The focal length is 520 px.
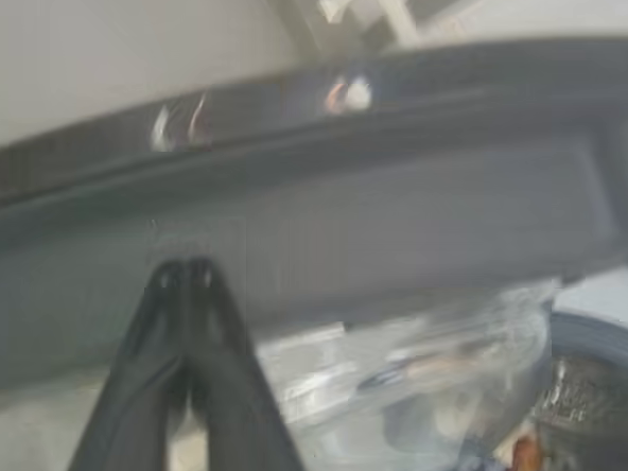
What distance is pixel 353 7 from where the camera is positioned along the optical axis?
43.62 inches

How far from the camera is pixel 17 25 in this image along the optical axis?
2.216 ft

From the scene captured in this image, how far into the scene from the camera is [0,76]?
641 mm

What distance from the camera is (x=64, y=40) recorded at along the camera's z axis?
0.729m

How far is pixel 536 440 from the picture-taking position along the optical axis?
0.672 meters

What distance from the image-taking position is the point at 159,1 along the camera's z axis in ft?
2.934

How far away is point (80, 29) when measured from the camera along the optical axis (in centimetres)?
75.3
